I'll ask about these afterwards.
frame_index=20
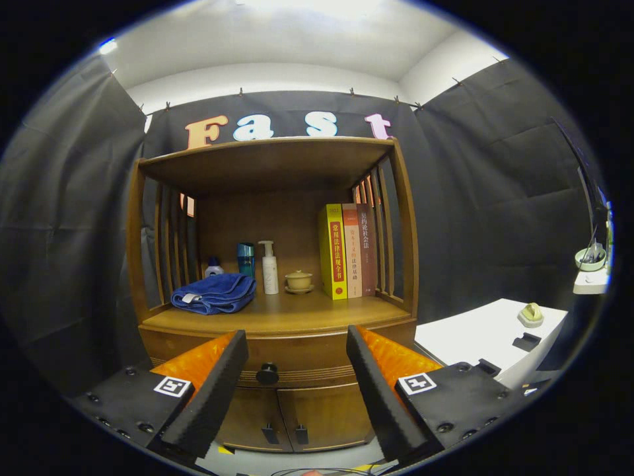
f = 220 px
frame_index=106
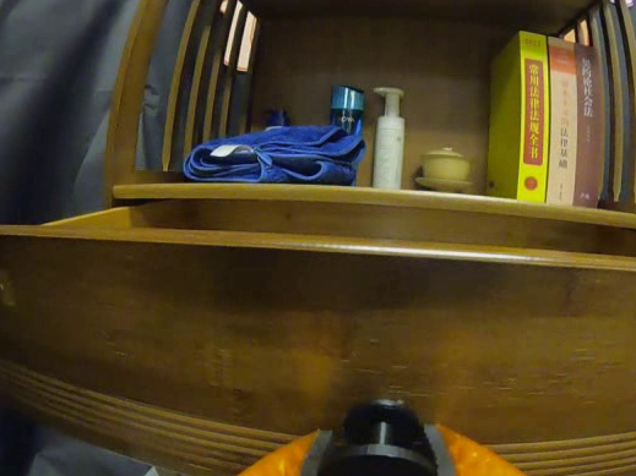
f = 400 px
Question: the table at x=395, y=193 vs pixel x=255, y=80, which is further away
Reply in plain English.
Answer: Between the table at x=395, y=193 and pixel x=255, y=80, the greater distance from the camera belongs to pixel x=255, y=80.

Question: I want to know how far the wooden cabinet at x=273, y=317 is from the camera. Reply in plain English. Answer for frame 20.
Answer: The wooden cabinet at x=273, y=317 has a depth from the camera of 41.3 cm.

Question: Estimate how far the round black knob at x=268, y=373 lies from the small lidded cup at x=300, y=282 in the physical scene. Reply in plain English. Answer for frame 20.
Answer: The actual distance between the small lidded cup at x=300, y=282 and the round black knob at x=268, y=373 is close to 35.4 cm.

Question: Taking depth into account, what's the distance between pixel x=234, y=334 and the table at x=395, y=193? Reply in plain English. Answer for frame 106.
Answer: Measured point to point, pixel x=234, y=334 and the table at x=395, y=193 are 20.5 cm apart.

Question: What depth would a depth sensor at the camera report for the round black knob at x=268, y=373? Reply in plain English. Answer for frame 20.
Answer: From where the picture was taken, the round black knob at x=268, y=373 is about 29.2 cm away.

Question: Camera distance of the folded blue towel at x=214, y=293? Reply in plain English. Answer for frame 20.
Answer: From the lens, the folded blue towel at x=214, y=293 is about 44.0 cm away.

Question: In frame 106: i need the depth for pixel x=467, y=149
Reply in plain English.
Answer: In camera coordinates, pixel x=467, y=149 has a depth of 63.1 cm.

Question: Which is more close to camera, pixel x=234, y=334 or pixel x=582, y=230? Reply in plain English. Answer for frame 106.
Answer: When pixel x=234, y=334 and pixel x=582, y=230 are compared by distance to the camera, the closer is pixel x=234, y=334.

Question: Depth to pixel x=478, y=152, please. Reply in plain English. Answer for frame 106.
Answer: Measured from the camera, pixel x=478, y=152 is 62.7 cm away.

